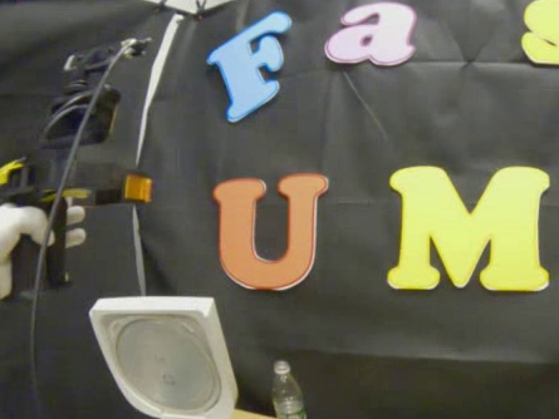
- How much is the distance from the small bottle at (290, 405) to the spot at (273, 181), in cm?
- 55.2 cm.
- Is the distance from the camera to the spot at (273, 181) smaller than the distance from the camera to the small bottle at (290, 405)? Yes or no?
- No.
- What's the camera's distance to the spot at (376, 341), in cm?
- 84.6 cm.
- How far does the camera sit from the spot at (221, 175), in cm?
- 99.5 cm.
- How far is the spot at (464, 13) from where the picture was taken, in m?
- 0.881 m.
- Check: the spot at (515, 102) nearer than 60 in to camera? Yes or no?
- Yes.
